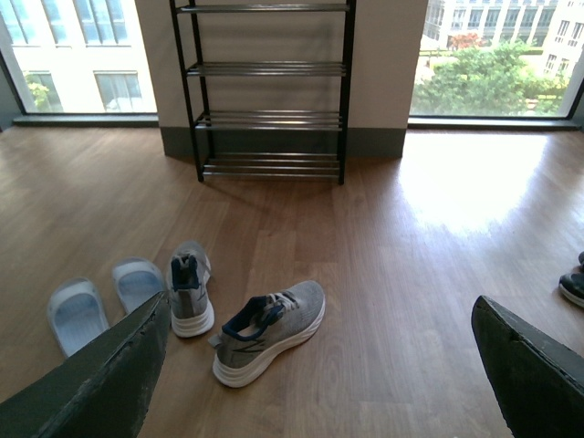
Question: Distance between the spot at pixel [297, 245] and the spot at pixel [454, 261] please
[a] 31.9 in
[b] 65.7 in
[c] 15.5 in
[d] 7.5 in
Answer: [c]

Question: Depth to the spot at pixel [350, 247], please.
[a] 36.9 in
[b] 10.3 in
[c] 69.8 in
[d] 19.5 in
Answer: [a]

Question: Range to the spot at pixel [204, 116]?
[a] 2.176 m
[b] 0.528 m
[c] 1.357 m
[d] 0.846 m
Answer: [c]

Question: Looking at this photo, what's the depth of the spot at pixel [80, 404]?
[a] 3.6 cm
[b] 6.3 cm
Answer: [b]

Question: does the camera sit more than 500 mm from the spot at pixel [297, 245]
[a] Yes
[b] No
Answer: [a]

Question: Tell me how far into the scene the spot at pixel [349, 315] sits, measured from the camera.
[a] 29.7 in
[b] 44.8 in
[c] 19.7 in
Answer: [a]

